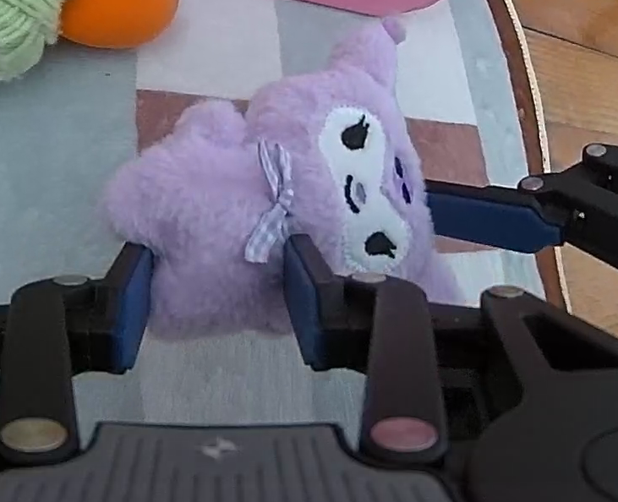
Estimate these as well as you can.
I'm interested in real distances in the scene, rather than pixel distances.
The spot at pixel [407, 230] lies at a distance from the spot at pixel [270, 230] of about 4.8 cm.
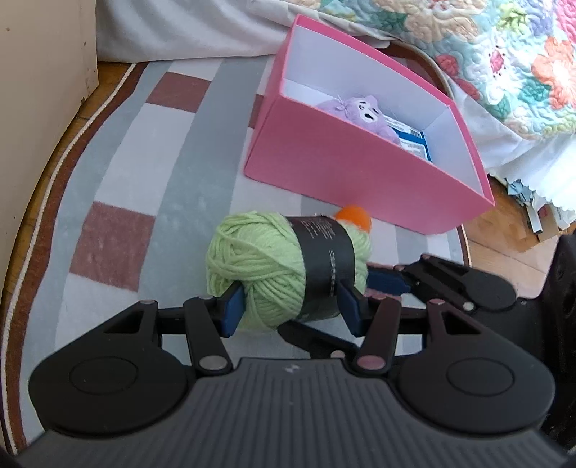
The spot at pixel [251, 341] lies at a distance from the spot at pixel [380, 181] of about 18.7 cm.
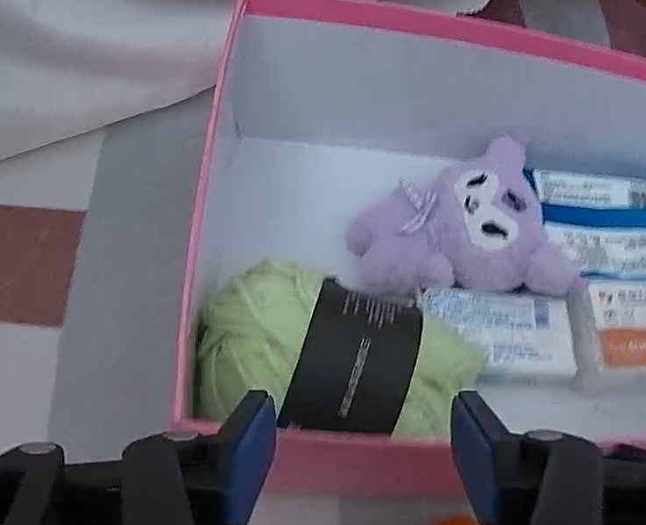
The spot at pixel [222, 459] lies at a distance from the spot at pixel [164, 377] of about 20.5 cm.
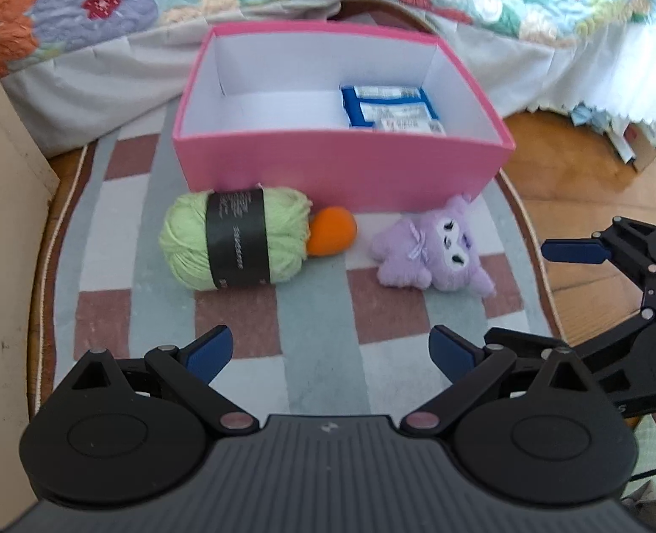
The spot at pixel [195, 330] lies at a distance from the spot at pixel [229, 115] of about 26.1 cm.
